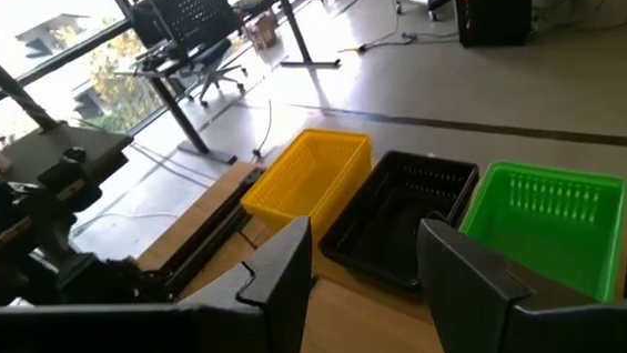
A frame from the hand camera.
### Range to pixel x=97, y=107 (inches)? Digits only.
136.2

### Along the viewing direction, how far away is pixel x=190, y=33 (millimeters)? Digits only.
2281

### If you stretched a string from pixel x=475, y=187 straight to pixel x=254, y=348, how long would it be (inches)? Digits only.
14.3

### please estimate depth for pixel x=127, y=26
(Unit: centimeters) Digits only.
338.9

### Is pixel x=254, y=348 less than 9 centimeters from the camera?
Yes.

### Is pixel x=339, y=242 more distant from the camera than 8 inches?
Yes.

